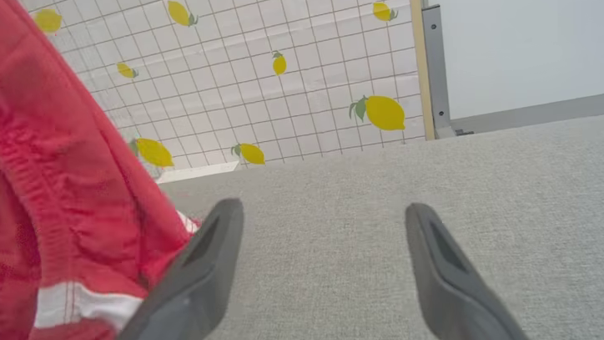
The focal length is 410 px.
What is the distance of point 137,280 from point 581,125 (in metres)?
0.40

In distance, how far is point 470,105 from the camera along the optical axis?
3.424ft

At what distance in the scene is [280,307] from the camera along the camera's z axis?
255 mm

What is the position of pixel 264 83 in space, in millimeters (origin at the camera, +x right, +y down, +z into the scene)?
(-82, -190, 917)

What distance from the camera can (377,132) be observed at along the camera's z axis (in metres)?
0.93

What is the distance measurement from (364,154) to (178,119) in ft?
2.24

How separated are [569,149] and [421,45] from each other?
540mm

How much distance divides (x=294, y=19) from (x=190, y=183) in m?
0.50

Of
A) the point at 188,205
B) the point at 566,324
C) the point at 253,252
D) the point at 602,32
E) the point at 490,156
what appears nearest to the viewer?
the point at 566,324

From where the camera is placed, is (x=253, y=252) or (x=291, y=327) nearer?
(x=291, y=327)

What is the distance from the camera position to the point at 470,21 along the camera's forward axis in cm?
94.7

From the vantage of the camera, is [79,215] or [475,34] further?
[475,34]

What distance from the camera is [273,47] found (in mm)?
875

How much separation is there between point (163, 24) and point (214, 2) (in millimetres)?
126

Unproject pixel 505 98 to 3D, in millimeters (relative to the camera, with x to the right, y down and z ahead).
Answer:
(509, -177, 1021)

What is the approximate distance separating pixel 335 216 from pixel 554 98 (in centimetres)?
92.4

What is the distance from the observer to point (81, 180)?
0.699 feet

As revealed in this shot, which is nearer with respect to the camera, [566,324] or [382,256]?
[566,324]

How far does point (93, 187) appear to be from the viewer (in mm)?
217

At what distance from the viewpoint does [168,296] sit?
0.08 metres

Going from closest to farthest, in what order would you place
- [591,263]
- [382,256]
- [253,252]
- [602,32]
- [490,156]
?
[591,263], [382,256], [253,252], [490,156], [602,32]

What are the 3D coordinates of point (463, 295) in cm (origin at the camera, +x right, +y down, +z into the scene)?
(3.1, 2.4, 7.7)

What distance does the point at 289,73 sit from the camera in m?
0.90
